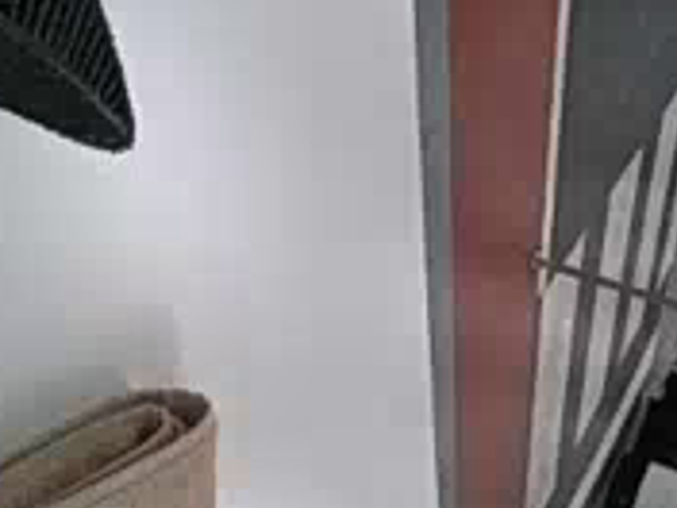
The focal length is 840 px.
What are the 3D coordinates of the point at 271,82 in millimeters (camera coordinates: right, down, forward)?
(-28, -74, 383)

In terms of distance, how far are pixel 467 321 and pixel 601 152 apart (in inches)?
53.96

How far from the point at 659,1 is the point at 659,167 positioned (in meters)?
1.356

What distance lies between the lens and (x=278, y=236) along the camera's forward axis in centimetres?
42.1

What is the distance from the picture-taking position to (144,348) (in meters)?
0.361

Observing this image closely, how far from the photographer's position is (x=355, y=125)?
1.480 feet

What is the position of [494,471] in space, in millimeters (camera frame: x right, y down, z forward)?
(776, 1078, 3996)

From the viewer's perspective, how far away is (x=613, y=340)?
5.523 metres

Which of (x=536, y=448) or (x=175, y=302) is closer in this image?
(x=175, y=302)

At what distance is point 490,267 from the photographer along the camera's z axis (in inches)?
123.53

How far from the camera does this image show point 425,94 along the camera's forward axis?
232.6 cm

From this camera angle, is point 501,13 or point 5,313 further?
point 501,13

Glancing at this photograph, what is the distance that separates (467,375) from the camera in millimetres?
3261

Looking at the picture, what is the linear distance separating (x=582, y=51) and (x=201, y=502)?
3274 millimetres

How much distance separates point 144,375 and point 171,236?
0.201 feet

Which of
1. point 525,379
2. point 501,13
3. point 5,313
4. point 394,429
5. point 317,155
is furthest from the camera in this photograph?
point 525,379

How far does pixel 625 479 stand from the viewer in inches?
304.58

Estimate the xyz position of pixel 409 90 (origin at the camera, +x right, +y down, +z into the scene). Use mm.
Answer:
(43, -94, 491)

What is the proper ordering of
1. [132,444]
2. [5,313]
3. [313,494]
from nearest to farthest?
[5,313] → [132,444] → [313,494]

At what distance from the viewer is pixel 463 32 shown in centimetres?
241.6

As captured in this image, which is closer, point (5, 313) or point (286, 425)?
point (5, 313)

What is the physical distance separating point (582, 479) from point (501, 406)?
2738mm

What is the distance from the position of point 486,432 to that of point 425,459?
124.50 inches
